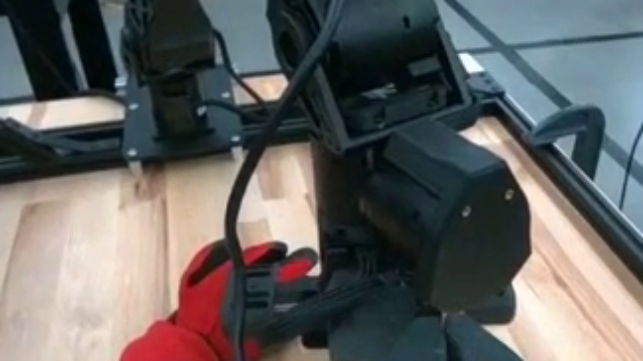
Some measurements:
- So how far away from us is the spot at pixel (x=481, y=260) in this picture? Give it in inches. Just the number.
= 11.1
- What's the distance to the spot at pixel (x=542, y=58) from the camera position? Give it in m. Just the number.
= 2.988
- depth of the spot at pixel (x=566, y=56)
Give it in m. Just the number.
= 2.979
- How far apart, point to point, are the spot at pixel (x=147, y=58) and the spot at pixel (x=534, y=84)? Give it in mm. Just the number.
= 2408
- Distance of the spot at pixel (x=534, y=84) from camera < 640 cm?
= Yes
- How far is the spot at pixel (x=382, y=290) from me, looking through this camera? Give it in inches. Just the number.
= 13.5
